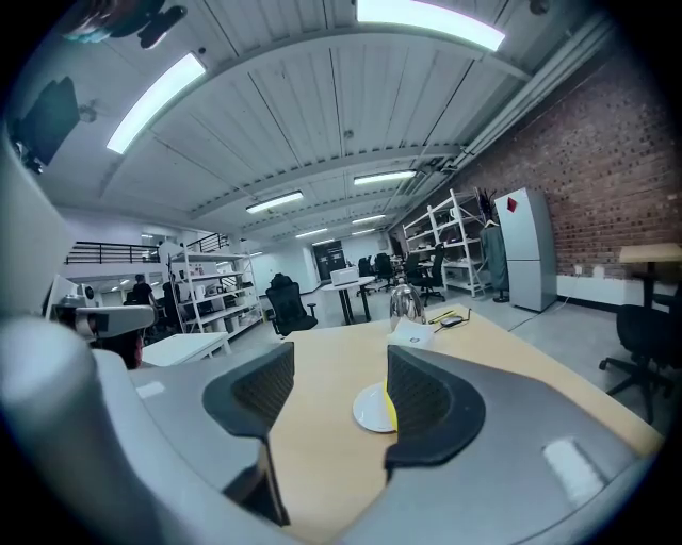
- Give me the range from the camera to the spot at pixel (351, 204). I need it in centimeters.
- 428 centimeters.
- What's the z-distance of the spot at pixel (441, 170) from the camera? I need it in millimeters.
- 2682 millimeters.
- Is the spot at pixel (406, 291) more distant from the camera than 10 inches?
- Yep.
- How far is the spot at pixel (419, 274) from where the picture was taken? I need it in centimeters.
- 321 centimeters.
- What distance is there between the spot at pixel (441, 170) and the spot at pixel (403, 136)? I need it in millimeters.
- 1247 millimeters.
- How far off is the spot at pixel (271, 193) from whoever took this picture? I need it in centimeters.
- 299 centimeters.
